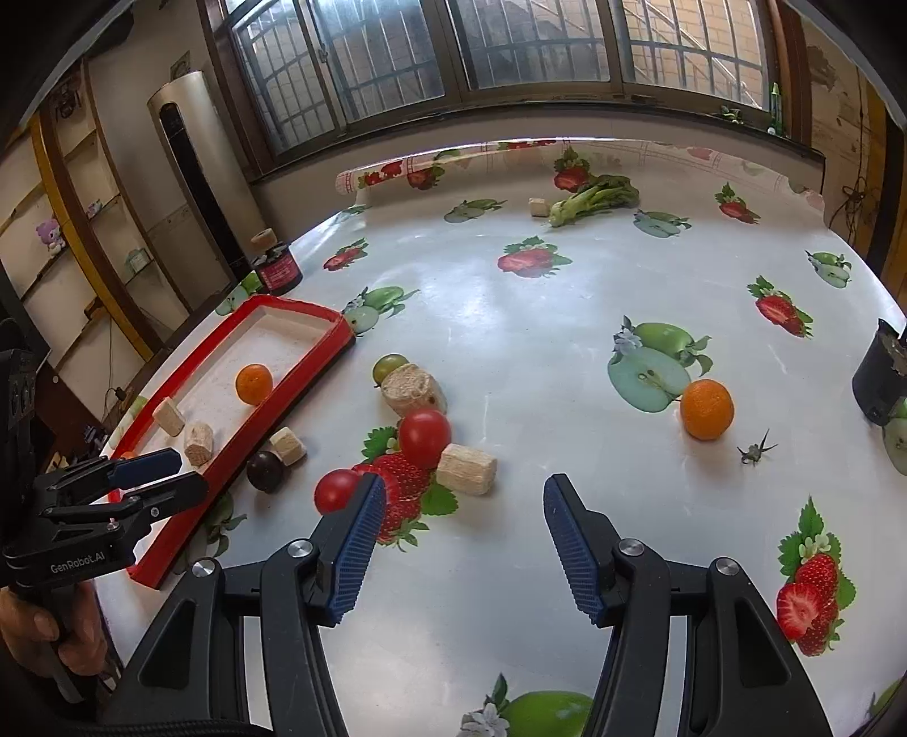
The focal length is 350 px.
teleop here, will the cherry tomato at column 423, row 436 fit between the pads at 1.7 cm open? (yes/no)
No.
